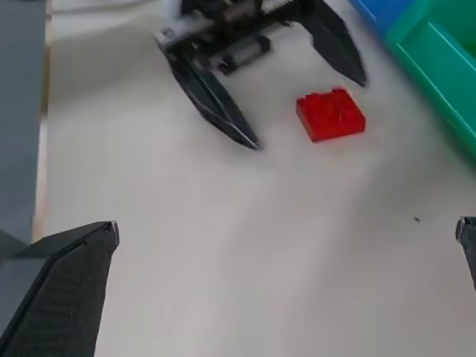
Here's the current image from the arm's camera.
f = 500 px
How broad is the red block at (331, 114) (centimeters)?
3.2 cm
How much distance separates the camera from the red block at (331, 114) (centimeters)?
28.7 cm
